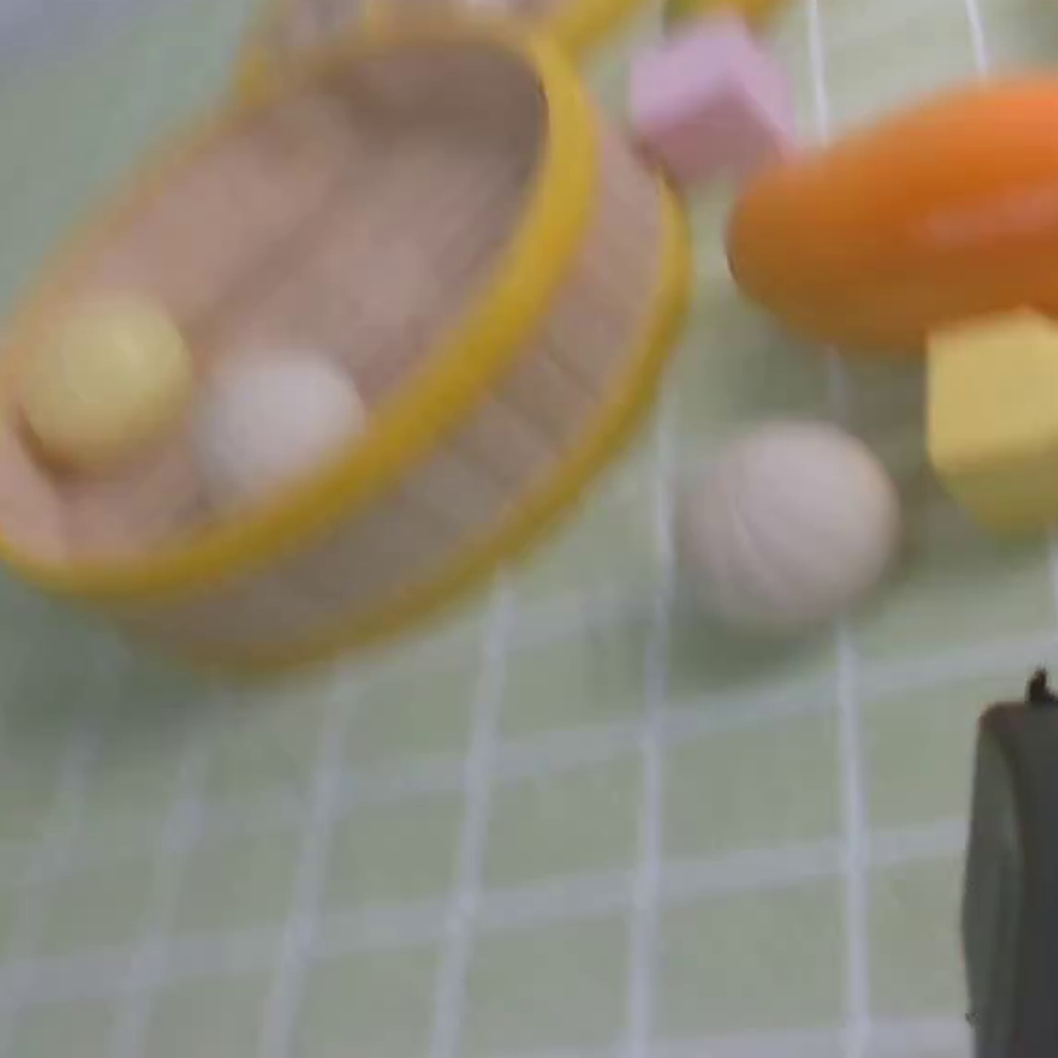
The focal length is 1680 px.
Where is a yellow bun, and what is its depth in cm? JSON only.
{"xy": [101, 400], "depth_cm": 51.8}
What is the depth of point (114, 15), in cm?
77.6
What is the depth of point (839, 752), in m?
0.353
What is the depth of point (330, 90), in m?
0.554
